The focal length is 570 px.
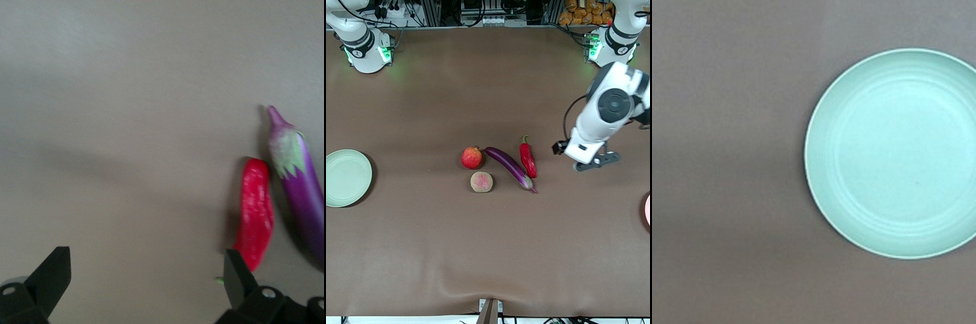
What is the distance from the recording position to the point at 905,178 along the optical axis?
2.027ft

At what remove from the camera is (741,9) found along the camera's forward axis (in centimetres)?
62.0

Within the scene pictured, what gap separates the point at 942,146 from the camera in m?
0.609

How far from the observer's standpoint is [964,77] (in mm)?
589

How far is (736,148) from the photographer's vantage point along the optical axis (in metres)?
0.642

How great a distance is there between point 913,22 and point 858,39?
0.060m

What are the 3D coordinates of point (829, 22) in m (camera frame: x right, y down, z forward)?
(0.017, -0.147, 0.611)

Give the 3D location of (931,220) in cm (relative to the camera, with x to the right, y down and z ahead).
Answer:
(13.0, 6.4, 62.0)

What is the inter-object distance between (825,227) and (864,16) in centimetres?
23.3

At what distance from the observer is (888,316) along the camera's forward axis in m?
0.648

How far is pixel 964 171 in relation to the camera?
609 millimetres

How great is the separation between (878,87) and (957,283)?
238 mm

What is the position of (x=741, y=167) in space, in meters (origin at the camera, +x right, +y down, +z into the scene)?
(-0.080, 0.006, 0.644)

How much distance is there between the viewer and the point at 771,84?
0.627 metres

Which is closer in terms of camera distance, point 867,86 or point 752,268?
point 867,86

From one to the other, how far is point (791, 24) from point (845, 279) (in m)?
0.288

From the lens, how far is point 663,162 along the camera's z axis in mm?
654

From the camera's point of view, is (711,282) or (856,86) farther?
(711,282)

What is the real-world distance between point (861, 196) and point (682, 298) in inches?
9.68

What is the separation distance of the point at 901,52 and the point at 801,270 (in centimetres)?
26.7
